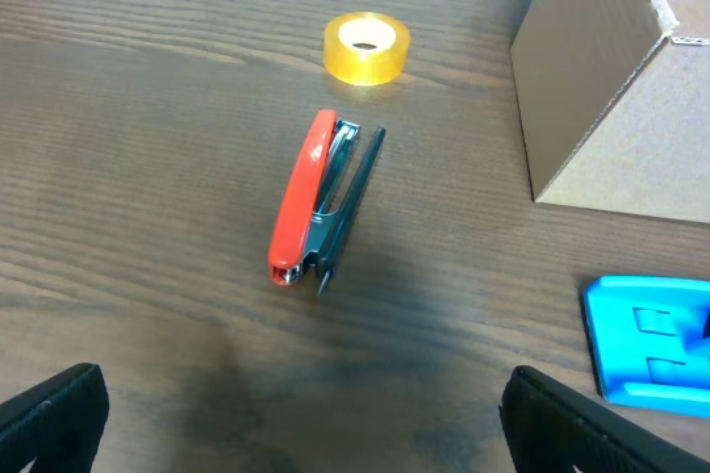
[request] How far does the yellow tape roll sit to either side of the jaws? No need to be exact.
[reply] right 4 cm
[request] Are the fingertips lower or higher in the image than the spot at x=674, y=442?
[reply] higher
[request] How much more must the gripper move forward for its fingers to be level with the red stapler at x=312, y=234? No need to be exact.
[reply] around 11 cm
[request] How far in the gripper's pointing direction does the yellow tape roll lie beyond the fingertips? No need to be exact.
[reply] around 24 cm
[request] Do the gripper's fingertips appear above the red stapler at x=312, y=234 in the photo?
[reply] no
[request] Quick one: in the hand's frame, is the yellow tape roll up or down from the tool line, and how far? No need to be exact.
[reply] up 7 cm
